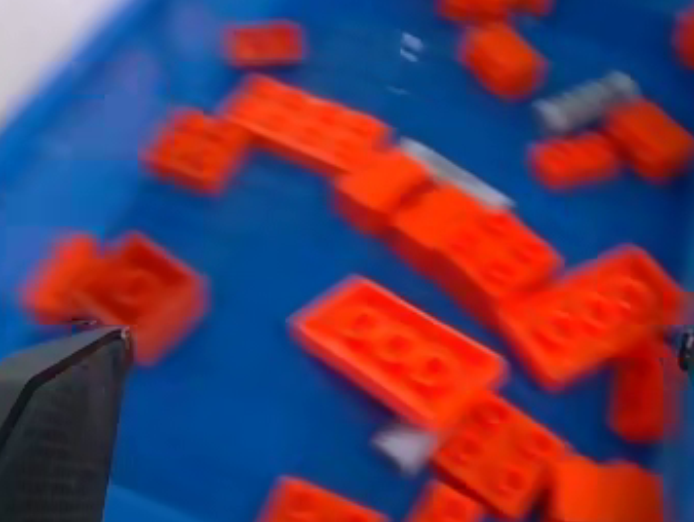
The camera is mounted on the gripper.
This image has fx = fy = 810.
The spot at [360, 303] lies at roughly 258 mm from the camera.
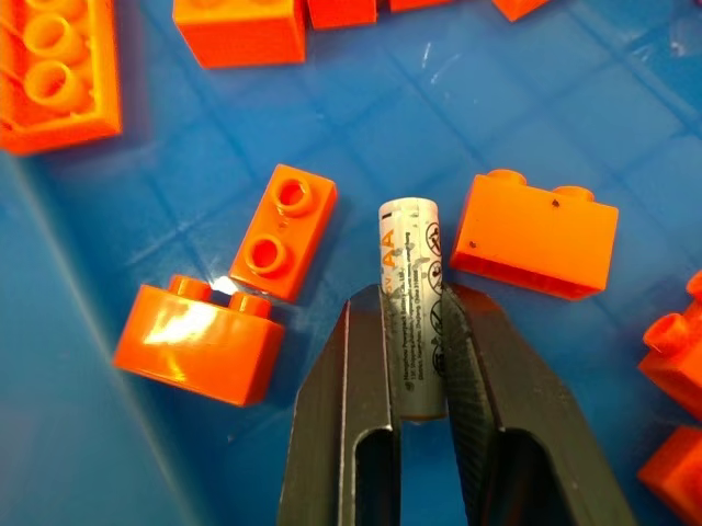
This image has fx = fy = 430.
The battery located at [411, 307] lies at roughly 91 mm from the camera.
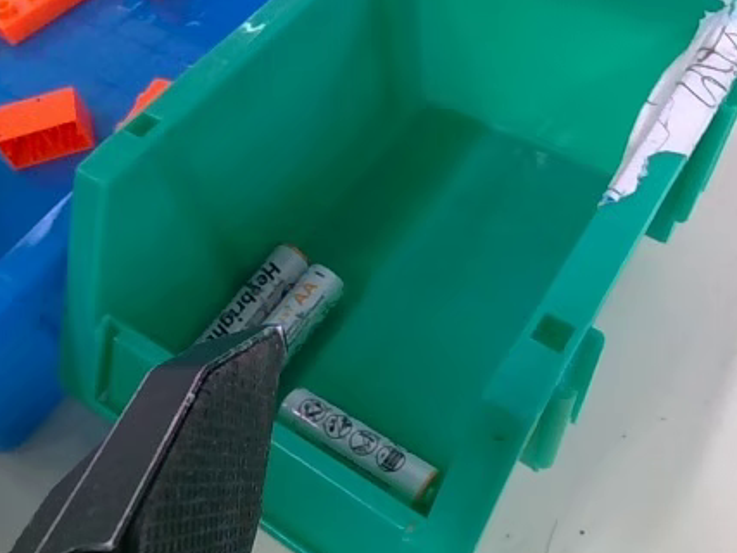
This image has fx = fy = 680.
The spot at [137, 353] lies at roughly 167 mm from the camera.
